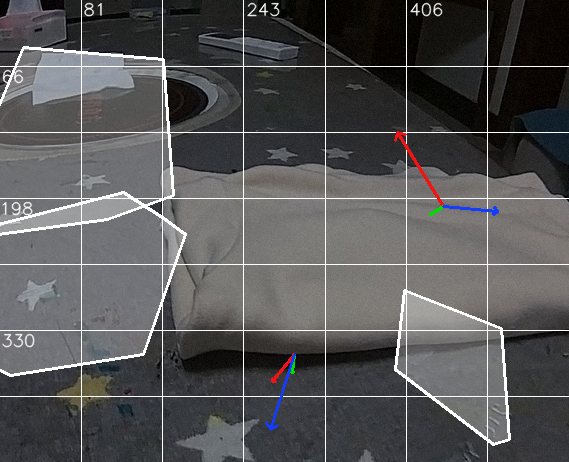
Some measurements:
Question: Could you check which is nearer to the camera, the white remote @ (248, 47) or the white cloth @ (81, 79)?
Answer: white cloth

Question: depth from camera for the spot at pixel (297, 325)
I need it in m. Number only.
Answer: 0.21

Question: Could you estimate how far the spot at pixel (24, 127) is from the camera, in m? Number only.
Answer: 0.47

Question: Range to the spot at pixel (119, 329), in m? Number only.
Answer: 0.23

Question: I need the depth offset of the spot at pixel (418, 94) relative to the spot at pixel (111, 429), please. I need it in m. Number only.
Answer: 2.93

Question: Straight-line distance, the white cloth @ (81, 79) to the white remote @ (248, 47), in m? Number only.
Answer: 0.24

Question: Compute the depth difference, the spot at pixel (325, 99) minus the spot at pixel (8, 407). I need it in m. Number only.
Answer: 0.37

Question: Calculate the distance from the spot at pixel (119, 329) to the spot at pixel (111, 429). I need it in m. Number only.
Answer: 0.06

